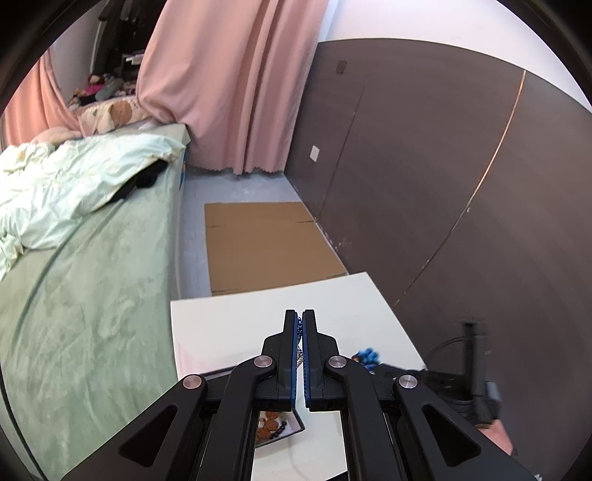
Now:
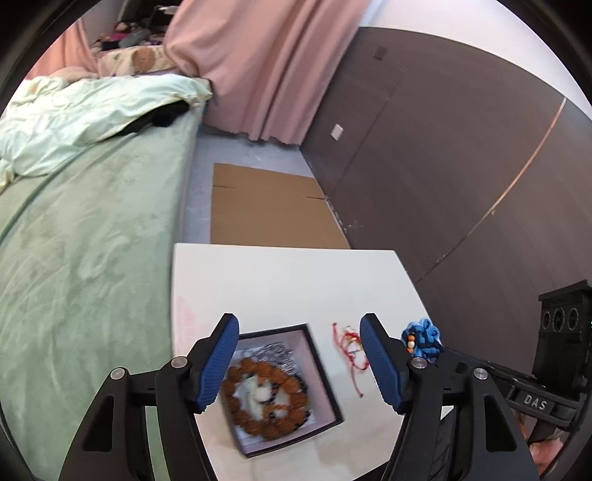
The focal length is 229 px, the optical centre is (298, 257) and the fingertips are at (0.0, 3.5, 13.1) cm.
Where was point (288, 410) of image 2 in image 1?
[264, 422]
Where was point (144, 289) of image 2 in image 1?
[152, 341]
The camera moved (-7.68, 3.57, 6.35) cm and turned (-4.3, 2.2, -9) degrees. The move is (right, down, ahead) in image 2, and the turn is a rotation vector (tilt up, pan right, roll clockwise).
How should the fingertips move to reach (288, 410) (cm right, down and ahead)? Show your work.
Match in image 1: (264, 422)
Lens distortion: too large to triangulate
Estimated depth ≈ 19.7 cm
Right of the camera ≈ -1.0 cm
Down from the camera ≈ 15.8 cm
From the fingertips = (right, down, depth) - fingertips = (-1.0, 15.8, 19.7) - (0.0, 3.5, 13.1) = (-1.0, 12.3, 6.6) cm
If I closed now, would that point be between the fingertips? no
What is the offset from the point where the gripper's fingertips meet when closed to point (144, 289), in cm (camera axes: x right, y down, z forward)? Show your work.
Match in image 1: (152, 341)
Lens distortion: too large to triangulate
Estimated depth ≈ 24.3 cm
Right of the camera ≈ -19.6 cm
Down from the camera ≈ 4.1 cm
From the fingertips = (right, down, depth) - fingertips = (-19.6, 4.1, 24.3) - (0.0, 3.5, 13.1) = (-19.6, 0.6, 11.2) cm
If I closed now, would that point be between the fingertips? no
